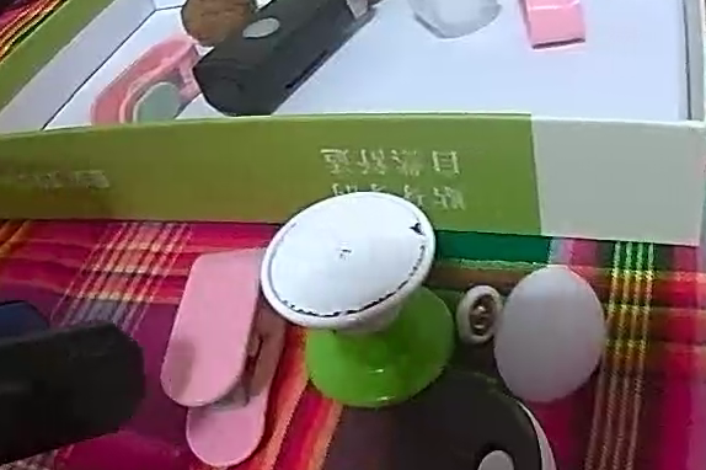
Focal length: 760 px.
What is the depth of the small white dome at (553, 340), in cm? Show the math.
Real size ≈ 2.2 cm
Edge pixels: (507, 294), (590, 377)
Apparent size = √((590 - 507)² + (377 - 294)²) = 117 px
Distance from the camera = focal length × real size / apparent size = 760 × 2.2 / 117 = 14.3 cm
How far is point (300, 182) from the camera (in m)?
0.181
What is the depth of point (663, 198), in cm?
16.1
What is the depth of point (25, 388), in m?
0.101
